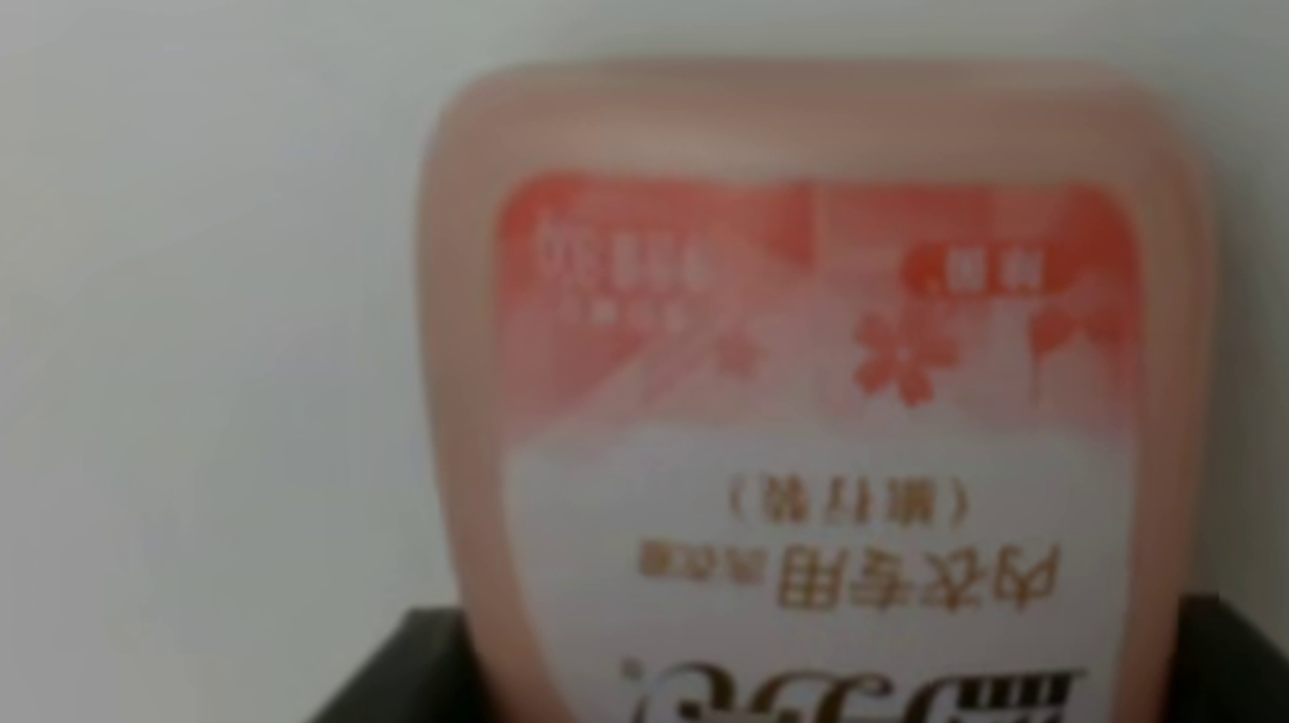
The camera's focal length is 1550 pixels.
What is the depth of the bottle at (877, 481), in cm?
11.3
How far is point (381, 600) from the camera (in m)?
0.143
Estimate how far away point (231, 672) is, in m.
0.105
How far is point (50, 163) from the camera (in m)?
0.135
